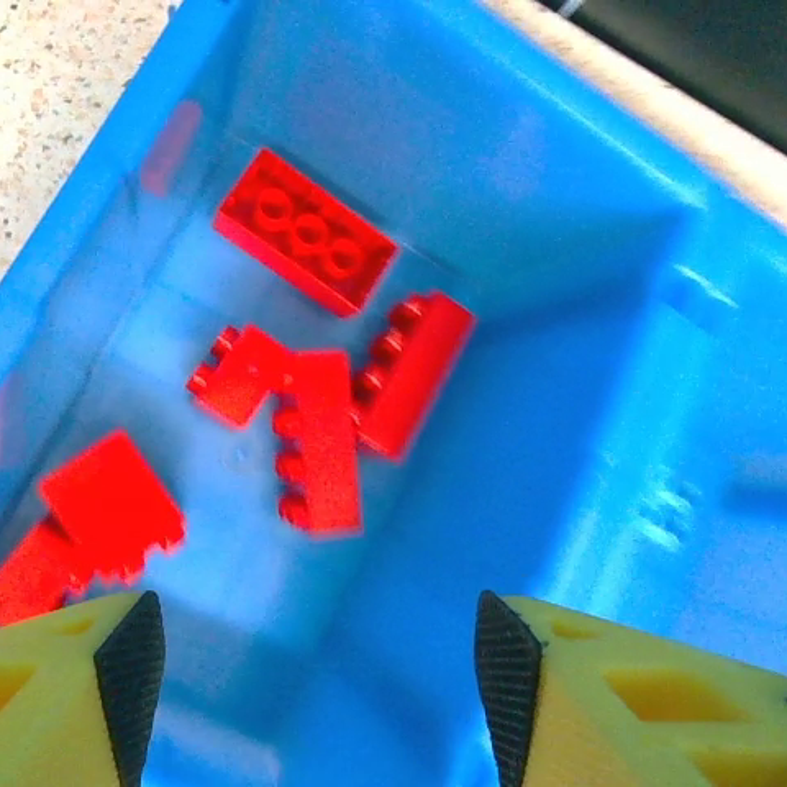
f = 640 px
**Question:** Is the target, the blue tray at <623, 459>, left or right of where the fingers are?
**Answer:** right

**Question:** Am I to the right of the bright red studded plastic brick at <109, 500>, meaning I should slide left?
**Answer:** yes

**Question:** 20 centimeters forward along the gripper axis — would that still leave it short of the bright red studded plastic brick at <109, 500>?
**Answer:** no

**Question:** Determine the axial distance between the fingertips and the small red lego at <317, 463>. Use centimetres. Roughly is fine. Just the number.
**Answer:** 12

